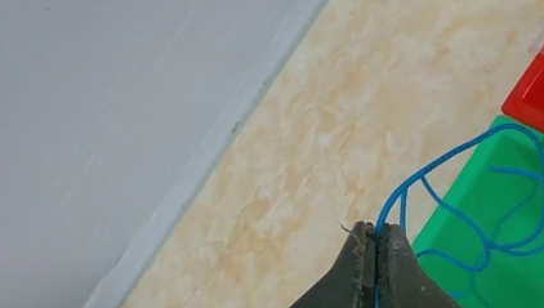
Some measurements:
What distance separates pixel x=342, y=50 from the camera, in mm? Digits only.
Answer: 512
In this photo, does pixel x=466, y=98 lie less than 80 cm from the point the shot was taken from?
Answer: yes
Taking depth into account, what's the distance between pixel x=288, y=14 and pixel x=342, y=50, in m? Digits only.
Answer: 0.092
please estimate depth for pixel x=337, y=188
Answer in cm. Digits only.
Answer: 45.3
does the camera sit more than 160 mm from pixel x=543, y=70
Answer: yes
